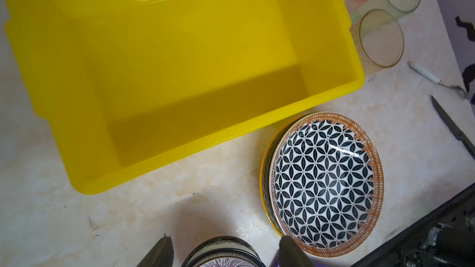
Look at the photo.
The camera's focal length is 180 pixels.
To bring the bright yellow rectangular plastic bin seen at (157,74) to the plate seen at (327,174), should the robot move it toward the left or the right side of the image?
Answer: right
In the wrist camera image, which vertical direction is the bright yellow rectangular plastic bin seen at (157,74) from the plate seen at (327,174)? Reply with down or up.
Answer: up
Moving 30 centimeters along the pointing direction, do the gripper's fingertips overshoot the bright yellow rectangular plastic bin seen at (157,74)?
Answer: yes
